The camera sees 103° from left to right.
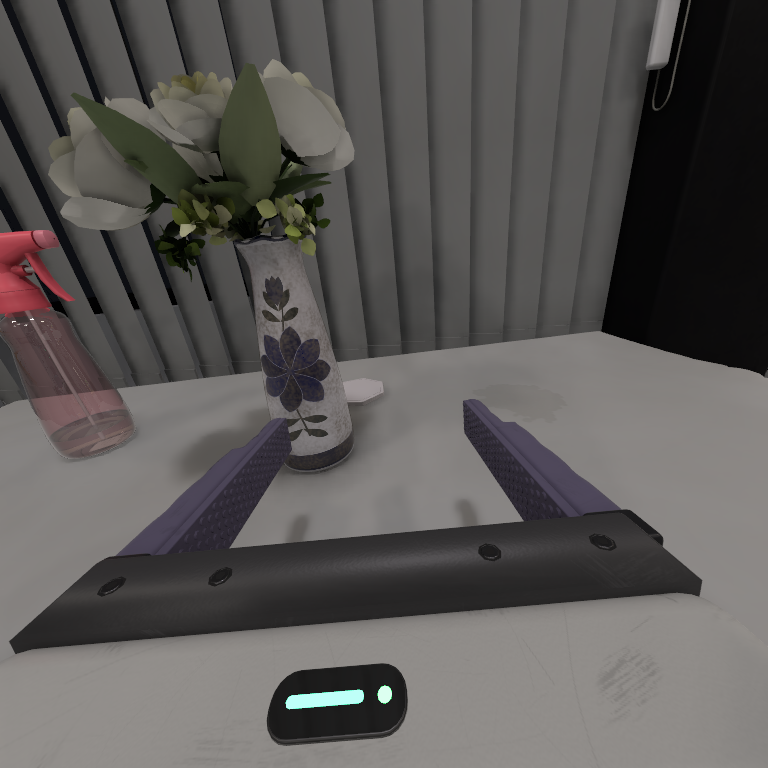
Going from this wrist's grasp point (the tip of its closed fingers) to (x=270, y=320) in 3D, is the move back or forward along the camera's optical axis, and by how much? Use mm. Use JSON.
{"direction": "forward", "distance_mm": 48}

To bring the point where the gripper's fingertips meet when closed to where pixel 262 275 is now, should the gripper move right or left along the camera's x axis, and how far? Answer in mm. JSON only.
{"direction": "left", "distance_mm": 93}

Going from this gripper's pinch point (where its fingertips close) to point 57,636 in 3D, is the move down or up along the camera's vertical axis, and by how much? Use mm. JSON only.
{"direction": "down", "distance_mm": 19}

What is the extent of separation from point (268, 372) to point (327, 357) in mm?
54

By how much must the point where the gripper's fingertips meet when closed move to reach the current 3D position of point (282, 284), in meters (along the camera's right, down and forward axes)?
(-0.078, -0.110, 0.041)

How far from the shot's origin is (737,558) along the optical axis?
188 mm

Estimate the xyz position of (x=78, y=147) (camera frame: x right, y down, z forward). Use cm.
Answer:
(-17.3, -13.4, 17.1)

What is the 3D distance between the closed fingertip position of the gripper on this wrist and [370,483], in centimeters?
10.1

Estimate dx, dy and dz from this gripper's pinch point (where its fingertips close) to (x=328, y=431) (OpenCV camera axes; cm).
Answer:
(-4.8, 1.8, 8.6)

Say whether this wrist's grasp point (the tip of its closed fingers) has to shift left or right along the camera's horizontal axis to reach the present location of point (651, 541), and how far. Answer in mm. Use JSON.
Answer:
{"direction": "right", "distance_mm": 61}

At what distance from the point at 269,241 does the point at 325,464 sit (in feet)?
0.670

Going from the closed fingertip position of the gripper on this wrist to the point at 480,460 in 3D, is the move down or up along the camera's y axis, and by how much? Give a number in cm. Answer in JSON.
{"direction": "down", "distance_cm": 4.7}

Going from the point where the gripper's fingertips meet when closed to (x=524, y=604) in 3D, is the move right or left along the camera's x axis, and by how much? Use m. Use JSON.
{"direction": "right", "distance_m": 0.031}

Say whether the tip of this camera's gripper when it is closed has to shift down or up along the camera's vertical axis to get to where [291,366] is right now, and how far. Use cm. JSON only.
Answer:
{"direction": "up", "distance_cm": 4.3}

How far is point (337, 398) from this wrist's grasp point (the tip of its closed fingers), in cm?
9.9

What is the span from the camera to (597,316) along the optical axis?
695mm

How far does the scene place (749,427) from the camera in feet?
0.984

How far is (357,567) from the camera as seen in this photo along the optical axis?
0.212 feet

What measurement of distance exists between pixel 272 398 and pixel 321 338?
72 mm

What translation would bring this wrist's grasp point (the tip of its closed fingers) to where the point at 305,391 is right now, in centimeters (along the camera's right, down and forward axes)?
(-6.5, -2.1, 6.6)
